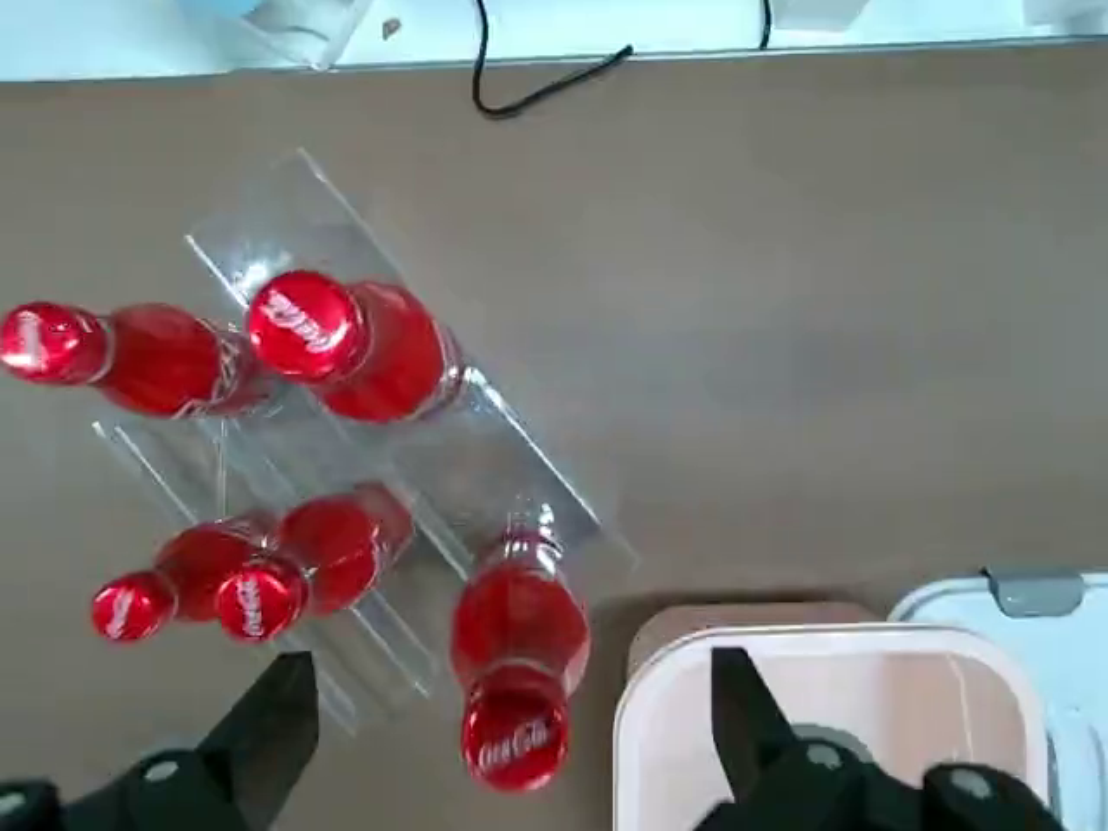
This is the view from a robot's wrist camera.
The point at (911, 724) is 3.2cm above the table.
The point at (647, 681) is 13.9cm above the table.
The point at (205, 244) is 0.0cm above the table.
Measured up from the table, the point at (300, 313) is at 32.9cm.
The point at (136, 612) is 20.5cm above the table.
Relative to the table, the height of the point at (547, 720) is 32.7cm.
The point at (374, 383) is 27.5cm above the table.
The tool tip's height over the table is 34.2cm.
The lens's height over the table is 49.7cm.
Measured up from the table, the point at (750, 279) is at 0.0cm.
